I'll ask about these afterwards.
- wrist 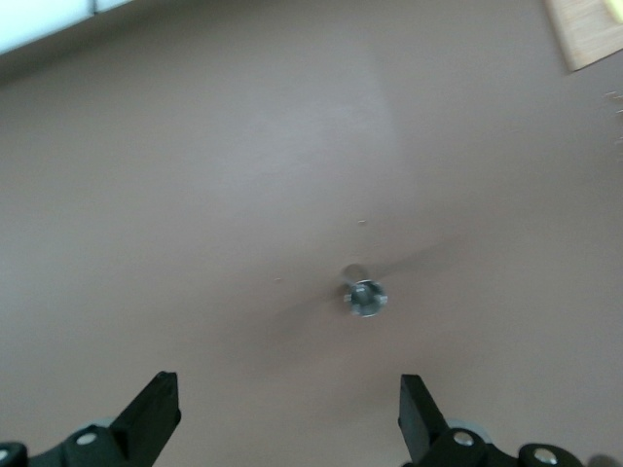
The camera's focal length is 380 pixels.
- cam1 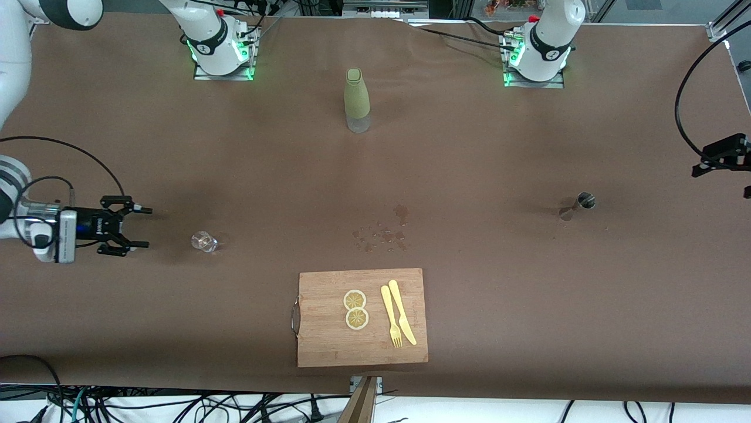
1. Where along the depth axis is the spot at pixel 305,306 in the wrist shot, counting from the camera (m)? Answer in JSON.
{"result_m": 0.592}
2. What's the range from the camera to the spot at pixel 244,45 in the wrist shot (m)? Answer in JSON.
{"result_m": 0.536}
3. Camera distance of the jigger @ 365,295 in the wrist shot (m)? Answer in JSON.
{"result_m": 0.501}
